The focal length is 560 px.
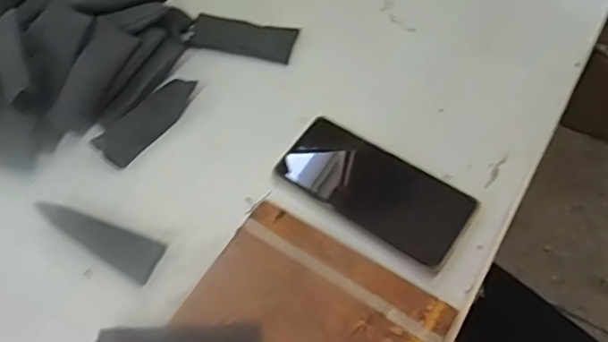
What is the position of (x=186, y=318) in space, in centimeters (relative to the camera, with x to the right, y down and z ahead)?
(-8.7, 10.9, 41.9)

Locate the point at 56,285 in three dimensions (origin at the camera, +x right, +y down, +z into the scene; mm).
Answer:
(-203, 94, 464)

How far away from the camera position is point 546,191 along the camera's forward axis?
134.7 centimetres

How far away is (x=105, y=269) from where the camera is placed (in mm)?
465

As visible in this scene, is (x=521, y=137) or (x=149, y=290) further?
(x=521, y=137)

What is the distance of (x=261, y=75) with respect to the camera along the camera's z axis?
0.551 metres

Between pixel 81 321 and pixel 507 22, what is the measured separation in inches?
19.37

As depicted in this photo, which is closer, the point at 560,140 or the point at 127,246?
the point at 127,246

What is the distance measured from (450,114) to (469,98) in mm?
26

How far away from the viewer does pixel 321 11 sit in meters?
0.584

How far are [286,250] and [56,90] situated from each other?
248 mm

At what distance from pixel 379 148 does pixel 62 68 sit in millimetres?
288

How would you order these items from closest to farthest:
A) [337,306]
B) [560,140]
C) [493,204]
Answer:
[337,306], [493,204], [560,140]

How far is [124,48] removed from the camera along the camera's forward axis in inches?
20.66

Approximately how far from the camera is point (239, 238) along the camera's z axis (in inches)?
17.86

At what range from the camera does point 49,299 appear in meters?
0.459

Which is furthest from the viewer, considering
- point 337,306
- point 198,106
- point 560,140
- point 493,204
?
point 560,140

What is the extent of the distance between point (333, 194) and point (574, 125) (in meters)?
1.131

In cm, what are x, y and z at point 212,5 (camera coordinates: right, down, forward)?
(-9.6, -17.3, 59.3)

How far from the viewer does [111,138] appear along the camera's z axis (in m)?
0.515

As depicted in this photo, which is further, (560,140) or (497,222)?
(560,140)

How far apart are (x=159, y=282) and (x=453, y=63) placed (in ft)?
1.120

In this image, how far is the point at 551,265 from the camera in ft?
4.105
